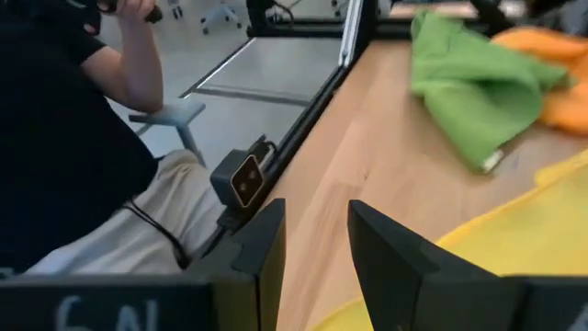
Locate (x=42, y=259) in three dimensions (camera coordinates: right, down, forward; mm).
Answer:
(-479, 178, 553)

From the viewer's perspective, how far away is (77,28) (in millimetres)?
540

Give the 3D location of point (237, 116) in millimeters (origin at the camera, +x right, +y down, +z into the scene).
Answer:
(-402, -324, 1988)

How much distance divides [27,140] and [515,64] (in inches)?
27.87

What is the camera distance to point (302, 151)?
0.379 meters

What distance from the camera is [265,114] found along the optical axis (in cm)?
194.5

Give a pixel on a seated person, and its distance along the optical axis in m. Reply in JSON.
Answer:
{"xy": [74, 138], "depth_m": 0.531}

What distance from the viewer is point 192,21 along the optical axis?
3.705m

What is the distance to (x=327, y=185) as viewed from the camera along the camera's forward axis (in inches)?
12.96

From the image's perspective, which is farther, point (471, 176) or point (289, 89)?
point (289, 89)

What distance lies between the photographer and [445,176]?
308mm

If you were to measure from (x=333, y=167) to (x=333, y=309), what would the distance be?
0.524 feet

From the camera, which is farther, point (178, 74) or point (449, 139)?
point (178, 74)

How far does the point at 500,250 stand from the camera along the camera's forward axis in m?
0.243

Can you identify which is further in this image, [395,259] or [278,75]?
[278,75]

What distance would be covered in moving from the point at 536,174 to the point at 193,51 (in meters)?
3.169

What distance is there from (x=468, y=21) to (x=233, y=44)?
2.752 metres

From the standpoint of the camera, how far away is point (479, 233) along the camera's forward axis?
257mm
